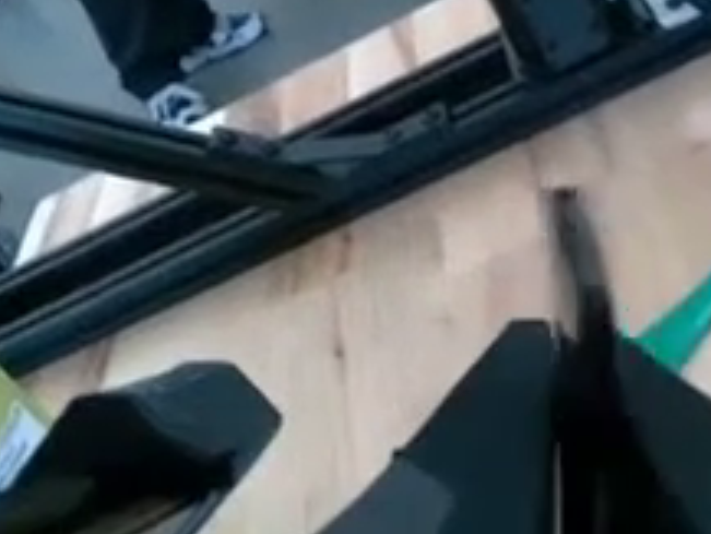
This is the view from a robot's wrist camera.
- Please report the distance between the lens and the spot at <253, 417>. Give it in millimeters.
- I'd estimate 197 mm.
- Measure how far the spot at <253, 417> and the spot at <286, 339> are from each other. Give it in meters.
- Estimated: 0.257 m.
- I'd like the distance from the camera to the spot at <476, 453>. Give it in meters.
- Depth: 0.076 m.
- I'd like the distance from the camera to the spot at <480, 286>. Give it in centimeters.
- Around 41.3 cm.
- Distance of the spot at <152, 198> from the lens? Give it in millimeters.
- It's roughly 595 mm from the lens.
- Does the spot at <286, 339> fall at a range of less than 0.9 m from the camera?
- yes
